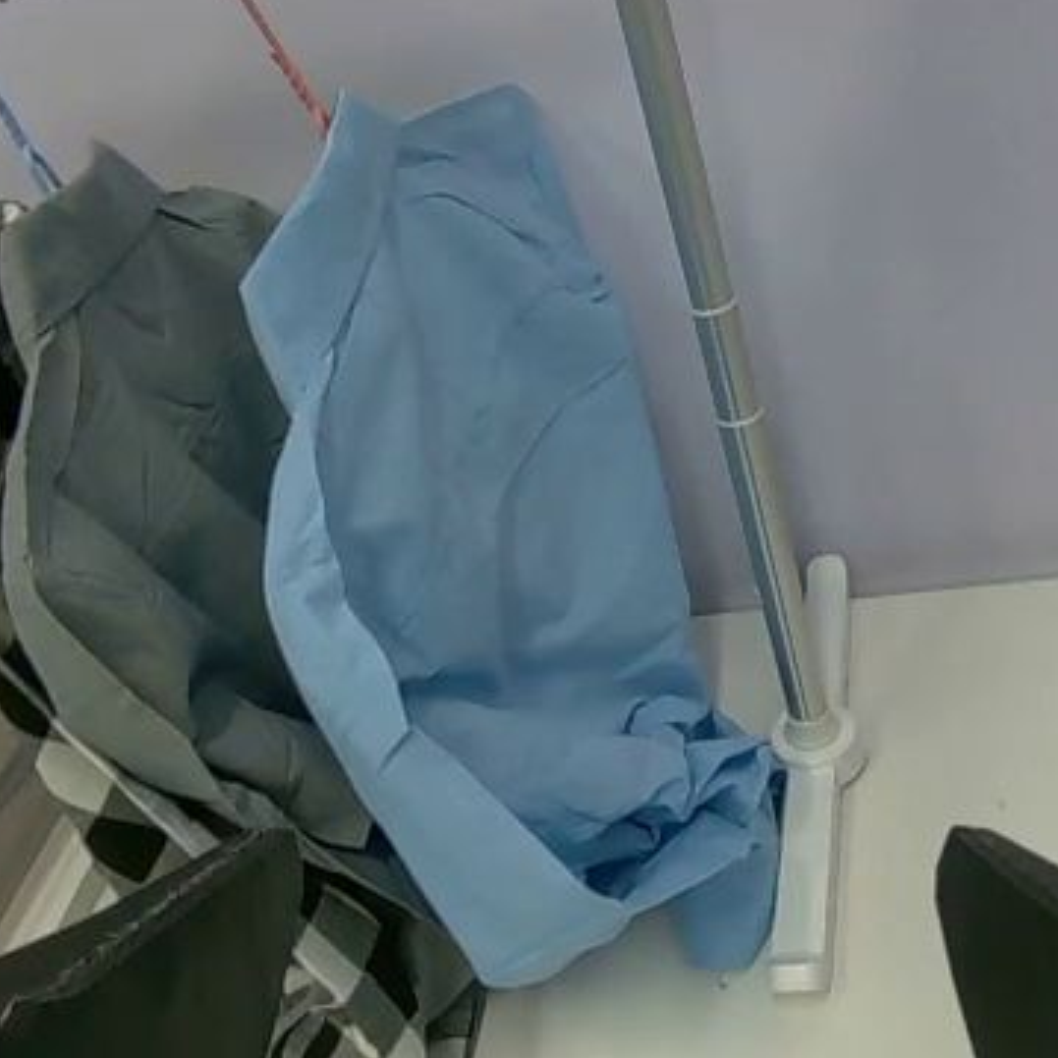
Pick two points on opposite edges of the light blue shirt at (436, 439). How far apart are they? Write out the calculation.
Real size ≈ 37.0 cm
Edge pixels: (332, 131), (606, 937)
Size in the image = √((606 - 332)² + (937 - 131)²) = 851 px
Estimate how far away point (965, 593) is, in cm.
83.9
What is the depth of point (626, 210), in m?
0.708
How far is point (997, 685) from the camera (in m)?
0.764
